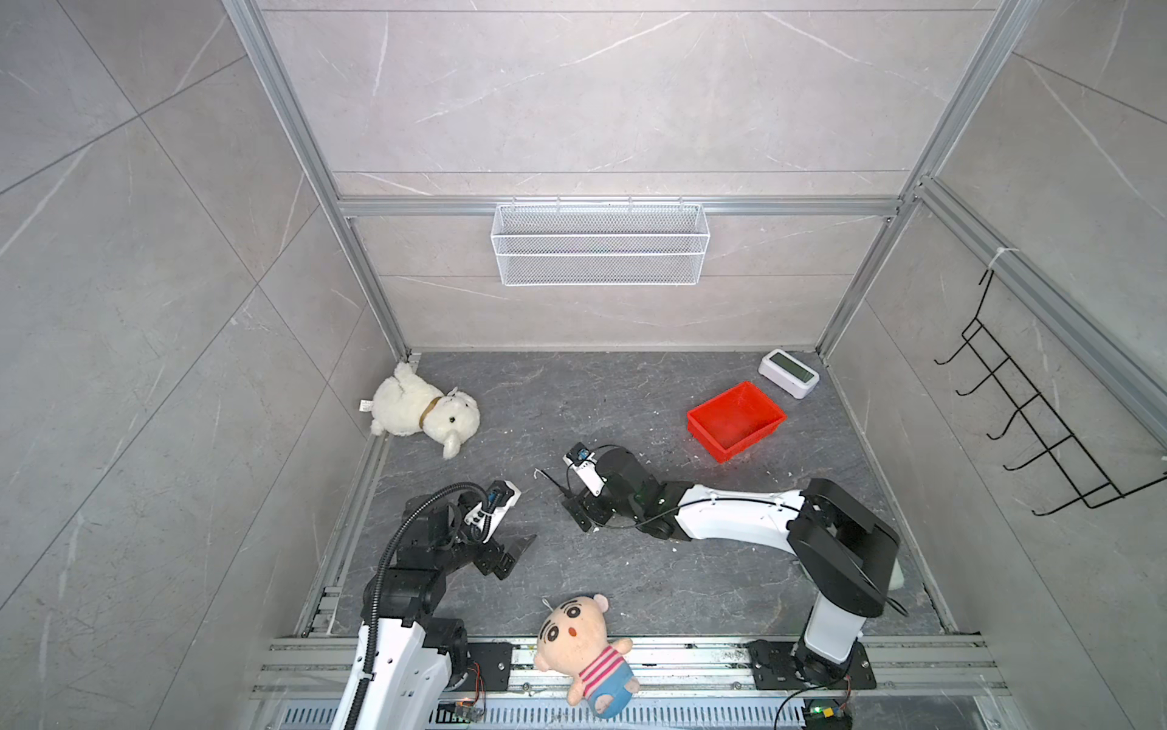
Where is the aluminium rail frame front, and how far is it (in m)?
(682, 683), 0.741 m
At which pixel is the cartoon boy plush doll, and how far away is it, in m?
(573, 639), 0.696 m
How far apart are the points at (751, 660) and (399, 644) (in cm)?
57.5
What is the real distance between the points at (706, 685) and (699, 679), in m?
0.015
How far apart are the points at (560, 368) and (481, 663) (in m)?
0.695
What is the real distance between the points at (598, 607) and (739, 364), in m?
0.741
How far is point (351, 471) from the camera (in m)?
1.047
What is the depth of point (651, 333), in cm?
122.6
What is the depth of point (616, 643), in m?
0.729
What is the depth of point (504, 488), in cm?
68.2
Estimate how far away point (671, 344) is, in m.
1.266
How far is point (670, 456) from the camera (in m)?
1.022
